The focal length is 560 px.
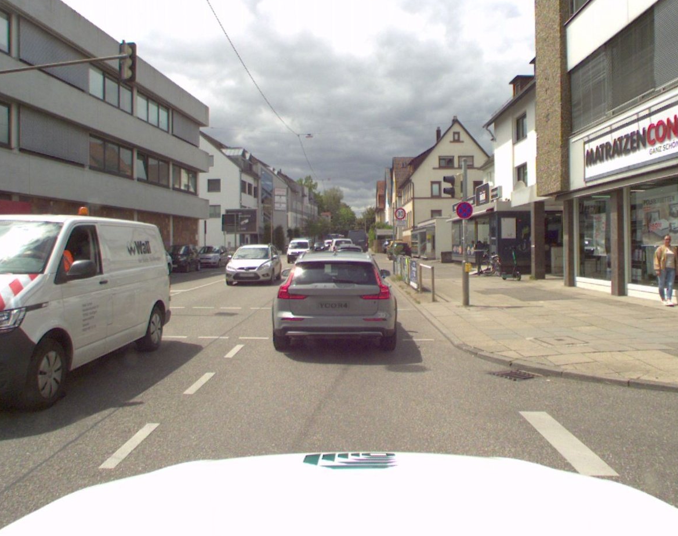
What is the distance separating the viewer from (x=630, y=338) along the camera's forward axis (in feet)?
27.2

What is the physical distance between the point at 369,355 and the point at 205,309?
6443 millimetres

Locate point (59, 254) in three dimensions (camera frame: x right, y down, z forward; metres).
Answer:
(-3.18, -0.15, 6.41)

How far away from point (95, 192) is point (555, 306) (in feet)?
75.6

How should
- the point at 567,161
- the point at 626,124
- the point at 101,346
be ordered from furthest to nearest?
the point at 567,161 → the point at 626,124 → the point at 101,346

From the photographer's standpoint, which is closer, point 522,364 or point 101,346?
point 101,346

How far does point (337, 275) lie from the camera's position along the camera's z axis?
9.43 m

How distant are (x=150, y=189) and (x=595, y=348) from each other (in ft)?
99.8

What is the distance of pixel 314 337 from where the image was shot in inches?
313

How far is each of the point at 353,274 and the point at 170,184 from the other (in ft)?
103

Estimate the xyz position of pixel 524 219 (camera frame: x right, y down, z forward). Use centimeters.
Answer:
(799, -210, 2414)

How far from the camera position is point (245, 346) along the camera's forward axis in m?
8.73

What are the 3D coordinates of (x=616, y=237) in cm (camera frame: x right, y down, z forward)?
(715, -79, 1447)

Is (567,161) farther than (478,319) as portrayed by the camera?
Yes

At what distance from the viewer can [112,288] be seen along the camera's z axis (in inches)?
270

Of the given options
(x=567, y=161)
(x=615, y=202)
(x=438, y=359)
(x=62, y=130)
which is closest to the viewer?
(x=438, y=359)

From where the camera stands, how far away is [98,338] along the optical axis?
21.1 feet

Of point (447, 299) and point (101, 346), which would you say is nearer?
point (101, 346)

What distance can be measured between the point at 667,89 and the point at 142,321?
10918 mm

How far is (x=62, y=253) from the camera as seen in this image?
593cm

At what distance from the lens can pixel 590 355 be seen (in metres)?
7.26

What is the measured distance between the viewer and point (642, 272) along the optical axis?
1524cm

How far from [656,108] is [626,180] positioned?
6.80 feet
